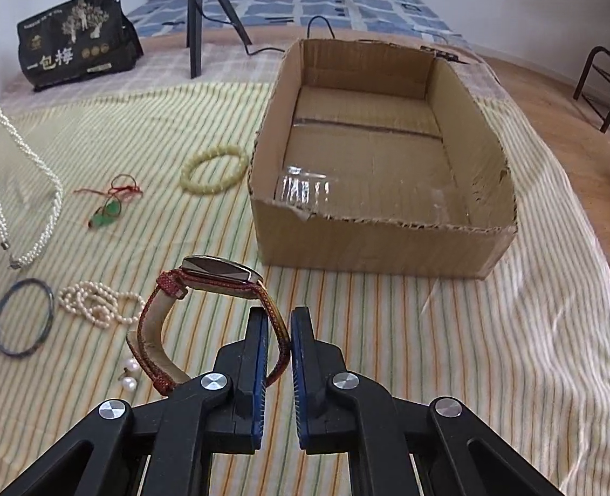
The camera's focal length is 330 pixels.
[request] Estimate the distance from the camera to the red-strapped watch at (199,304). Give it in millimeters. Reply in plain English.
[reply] The red-strapped watch at (199,304) has a depth from the camera of 203mm.
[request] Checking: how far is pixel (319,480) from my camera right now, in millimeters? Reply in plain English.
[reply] Pixel (319,480) has a depth from the camera of 145mm.
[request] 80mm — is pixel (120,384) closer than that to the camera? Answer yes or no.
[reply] No
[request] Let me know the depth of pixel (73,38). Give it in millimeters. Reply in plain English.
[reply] The depth at pixel (73,38) is 366mm.
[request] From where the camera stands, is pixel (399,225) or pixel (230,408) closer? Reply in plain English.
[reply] Weighing pixel (399,225) against pixel (230,408) for camera distance, the nearer is pixel (230,408).
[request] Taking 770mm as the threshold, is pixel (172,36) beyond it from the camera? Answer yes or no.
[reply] No
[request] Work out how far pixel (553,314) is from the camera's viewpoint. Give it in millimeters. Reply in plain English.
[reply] The camera's distance to pixel (553,314) comes out to 202mm.
